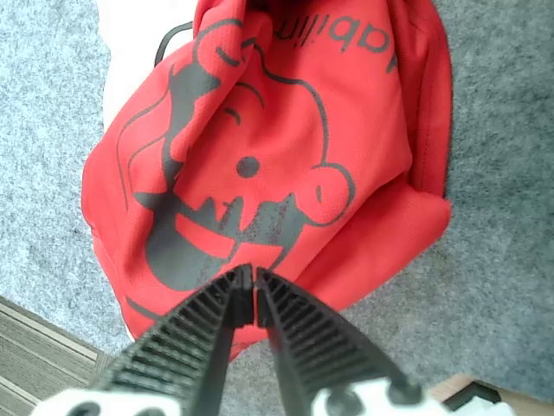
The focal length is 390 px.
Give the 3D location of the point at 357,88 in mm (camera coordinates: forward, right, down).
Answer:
(168, 35, -52)

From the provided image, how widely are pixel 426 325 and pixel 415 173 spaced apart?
0.09 meters

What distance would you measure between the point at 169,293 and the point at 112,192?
6.0cm

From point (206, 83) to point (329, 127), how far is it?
0.05 metres

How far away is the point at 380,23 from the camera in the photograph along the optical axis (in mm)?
173

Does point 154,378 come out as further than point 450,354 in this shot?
No

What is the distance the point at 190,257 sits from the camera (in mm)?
170

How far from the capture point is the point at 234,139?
0.539 ft

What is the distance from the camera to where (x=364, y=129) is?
0.544ft

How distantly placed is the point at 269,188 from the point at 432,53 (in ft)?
0.38

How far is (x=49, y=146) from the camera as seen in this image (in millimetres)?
293

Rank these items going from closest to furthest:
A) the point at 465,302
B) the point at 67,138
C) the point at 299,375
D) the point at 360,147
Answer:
1. the point at 299,375
2. the point at 360,147
3. the point at 465,302
4. the point at 67,138

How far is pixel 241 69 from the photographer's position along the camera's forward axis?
15.4cm

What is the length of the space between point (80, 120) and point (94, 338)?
0.16m

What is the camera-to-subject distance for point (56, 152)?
0.29 meters

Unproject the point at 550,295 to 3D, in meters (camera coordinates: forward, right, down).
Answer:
(0.203, 0.143, 0.045)

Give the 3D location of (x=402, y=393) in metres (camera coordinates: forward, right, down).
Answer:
(0.075, 0.024, 0.035)

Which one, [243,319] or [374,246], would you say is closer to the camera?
[243,319]

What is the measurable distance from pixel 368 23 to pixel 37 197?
26.6 cm

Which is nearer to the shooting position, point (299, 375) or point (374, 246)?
point (299, 375)

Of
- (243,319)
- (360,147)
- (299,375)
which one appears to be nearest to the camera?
(299,375)

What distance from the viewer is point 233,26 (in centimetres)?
14.1

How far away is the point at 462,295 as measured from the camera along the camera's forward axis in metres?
0.21
